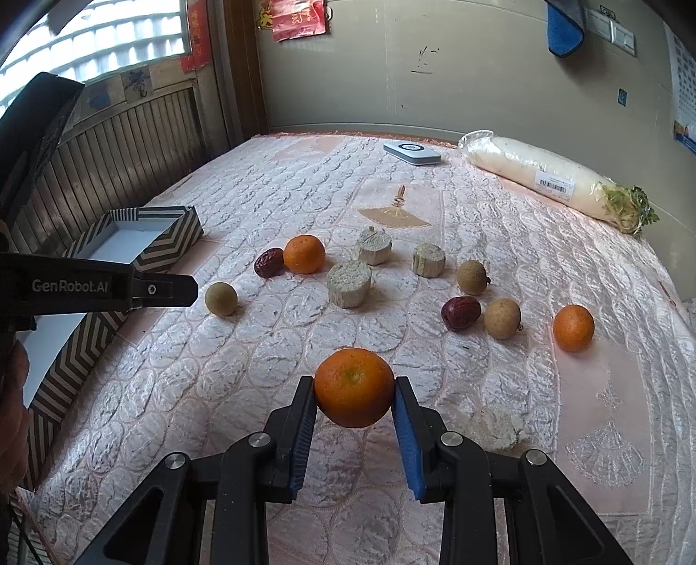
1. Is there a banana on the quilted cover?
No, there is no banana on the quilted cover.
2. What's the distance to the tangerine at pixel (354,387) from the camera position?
~10.1cm.
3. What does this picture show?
A black gripper holds an orange fruit above a pale quilted cover scattered with small round fruits, dark red wrinkled fruits and pale chunky pieces, with a striped box on the left and a long wrapped vegetable at the back.
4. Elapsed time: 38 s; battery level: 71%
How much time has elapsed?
38 seconds
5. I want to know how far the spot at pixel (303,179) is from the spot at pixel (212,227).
~14.0cm.
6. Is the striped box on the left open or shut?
The striped box is open.
